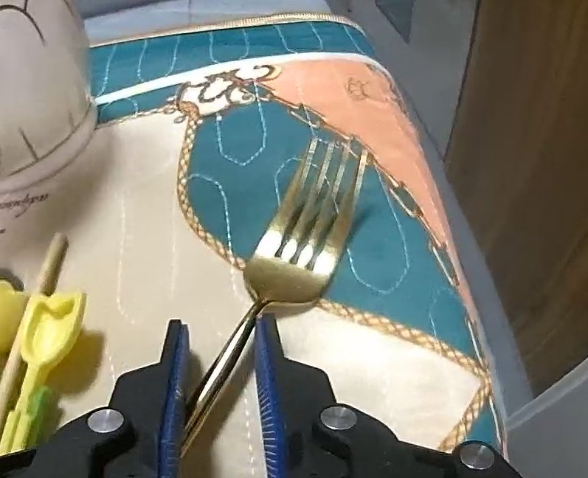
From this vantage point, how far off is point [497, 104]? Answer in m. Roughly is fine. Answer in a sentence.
Along the camera's viewing axis, point [497, 104] is 0.52 m out.
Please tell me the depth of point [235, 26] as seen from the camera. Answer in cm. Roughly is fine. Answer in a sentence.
The distance from the camera to point [235, 26] is 24 cm.
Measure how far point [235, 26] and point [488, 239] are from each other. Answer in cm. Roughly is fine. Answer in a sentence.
Point [488, 239] lies at a distance from point [235, 26] of about 50 cm.
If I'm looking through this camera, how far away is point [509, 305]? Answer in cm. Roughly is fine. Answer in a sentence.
The distance from the camera to point [509, 305] is 57 cm.
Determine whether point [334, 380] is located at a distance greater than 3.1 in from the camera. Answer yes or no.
yes
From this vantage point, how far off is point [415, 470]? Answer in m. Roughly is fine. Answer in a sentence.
Point [415, 470] is at a depth of 0.07 m.
